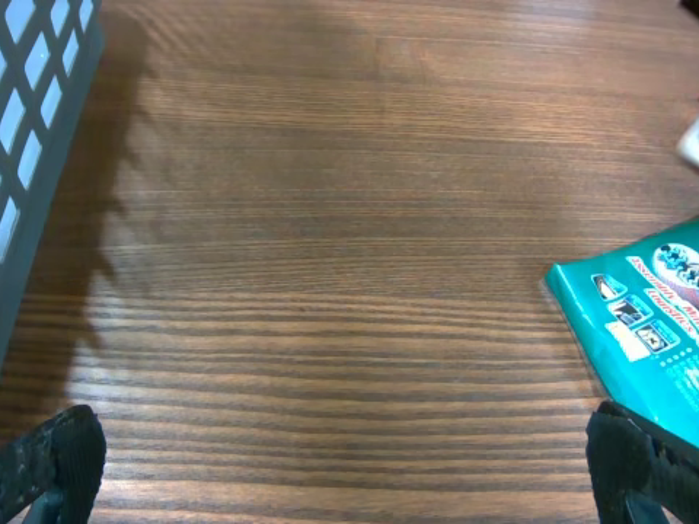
Is the gripper going to be short of the packet at <688, 306> even after moving 3 in in the direction it points? (yes/no) -> Yes.
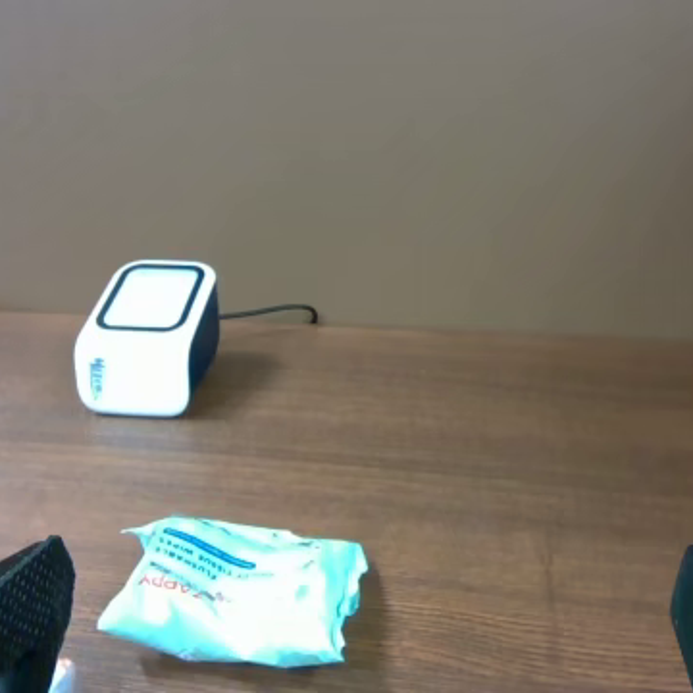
Is the gripper going to be short of the pale teal wipes packet at <239, 593> even after moving 10 in in the direction it points? (yes/no) -> No.
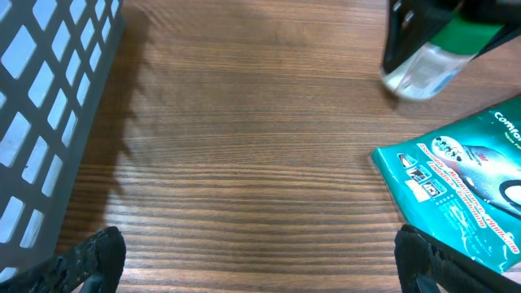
Is the gripper going to be short of the packet at <451, 170> even after moving 4.1 in in the direction it points? (yes/no) -> Yes.
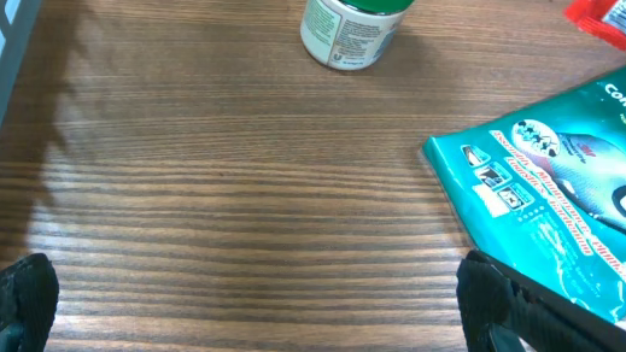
Is the gripper going to be short of the packet at <540, 170> even after moving 12 in in the direction it points? (yes/no) -> No.
